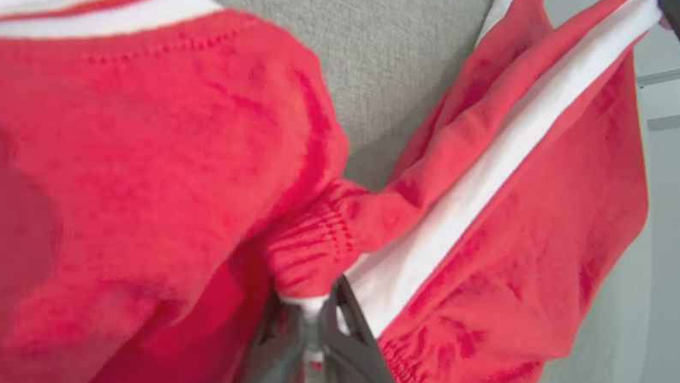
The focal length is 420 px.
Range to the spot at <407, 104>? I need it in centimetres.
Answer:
22.6 cm.
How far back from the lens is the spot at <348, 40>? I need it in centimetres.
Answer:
19.6 cm.
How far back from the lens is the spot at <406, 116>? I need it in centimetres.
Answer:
22.4 cm.
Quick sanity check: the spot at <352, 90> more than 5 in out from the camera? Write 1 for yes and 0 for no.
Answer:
1
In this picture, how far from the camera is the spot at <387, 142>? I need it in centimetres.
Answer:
21.0 cm.
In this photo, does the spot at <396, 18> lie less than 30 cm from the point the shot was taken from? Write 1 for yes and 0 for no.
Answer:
1
